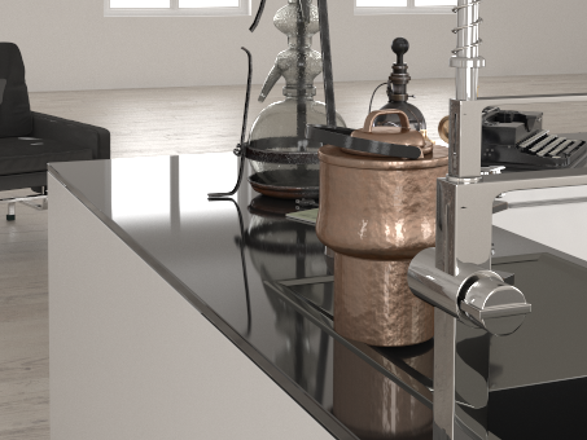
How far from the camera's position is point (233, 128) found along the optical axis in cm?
980

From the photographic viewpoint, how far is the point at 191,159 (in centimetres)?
276

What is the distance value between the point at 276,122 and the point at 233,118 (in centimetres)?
829

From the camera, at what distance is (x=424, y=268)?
1073mm

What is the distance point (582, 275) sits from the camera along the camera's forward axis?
5.70 ft

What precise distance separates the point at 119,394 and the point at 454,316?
119 cm

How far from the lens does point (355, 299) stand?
1.41m

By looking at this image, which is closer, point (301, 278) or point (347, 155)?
point (347, 155)

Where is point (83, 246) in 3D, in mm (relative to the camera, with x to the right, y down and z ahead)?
(-425, 52, 2354)

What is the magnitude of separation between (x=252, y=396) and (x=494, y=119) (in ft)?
5.50

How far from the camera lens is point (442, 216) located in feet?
3.41

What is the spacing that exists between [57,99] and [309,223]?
10295mm

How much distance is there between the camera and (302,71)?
2.25 m

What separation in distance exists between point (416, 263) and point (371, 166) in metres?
0.28

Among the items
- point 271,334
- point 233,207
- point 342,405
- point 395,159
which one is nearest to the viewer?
point 342,405

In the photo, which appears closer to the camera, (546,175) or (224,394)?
(546,175)

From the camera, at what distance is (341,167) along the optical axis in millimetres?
1370

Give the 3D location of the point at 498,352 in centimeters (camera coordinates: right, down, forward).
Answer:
(25, 16, 141)

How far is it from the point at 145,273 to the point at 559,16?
46.0 feet

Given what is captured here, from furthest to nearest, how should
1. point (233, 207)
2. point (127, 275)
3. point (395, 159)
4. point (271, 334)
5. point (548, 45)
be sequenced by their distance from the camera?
point (548, 45), point (233, 207), point (127, 275), point (271, 334), point (395, 159)

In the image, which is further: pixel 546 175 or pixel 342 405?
pixel 342 405

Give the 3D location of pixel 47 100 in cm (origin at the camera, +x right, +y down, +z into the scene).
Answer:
(-255, -124, 1186)

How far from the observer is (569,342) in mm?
1454
